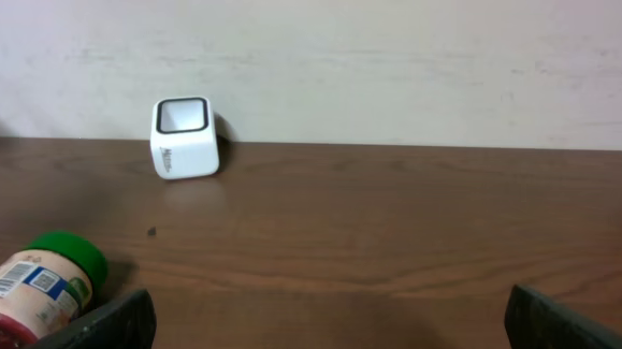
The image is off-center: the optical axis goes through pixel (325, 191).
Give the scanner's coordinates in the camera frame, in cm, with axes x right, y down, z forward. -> (-19.2, -7.5, 47.5)
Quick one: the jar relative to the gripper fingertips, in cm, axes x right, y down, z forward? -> (-20.1, 3.4, 14.7)
